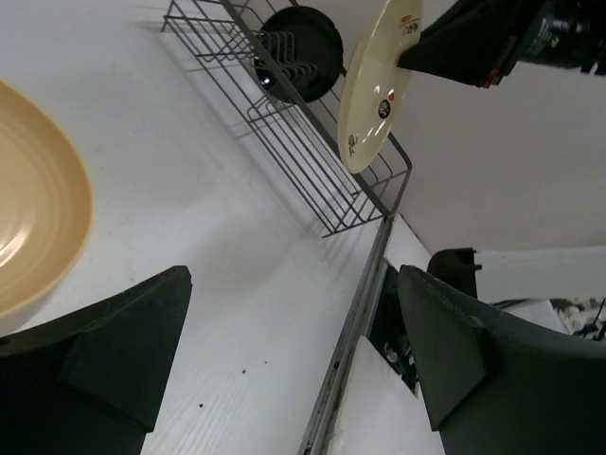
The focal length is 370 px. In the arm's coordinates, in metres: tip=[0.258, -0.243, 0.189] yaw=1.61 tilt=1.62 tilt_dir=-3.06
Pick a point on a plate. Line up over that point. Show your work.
Plate: pixel (44, 187)
Going straight down, the gripper lands at: (103, 390)
Error right in the picture ≈ -0.094 m
Error up in the picture ≈ 0.121 m
Picture right, in the arm's axes = (cos(yaw), sin(yaw)) = (cos(1.61), sin(1.61)) = (-0.039, 0.999)
Picture up, in the arm's axes = (-sin(yaw), cos(yaw)) = (-0.999, -0.039)
Move = error right * picture right + error up * picture up = -0.094 * (-0.039, 0.999) + 0.121 * (-0.999, -0.039) = (-0.117, -0.099) m
New position = tip + move = (0.258, -0.243) + (-0.117, -0.099) = (0.141, -0.342) m
Distance to move = sqrt((-0.117)^2 + (-0.099)^2) = 0.153 m
Lined up before moving (within 0.02 m)? 0.153 >= 0.02, so no
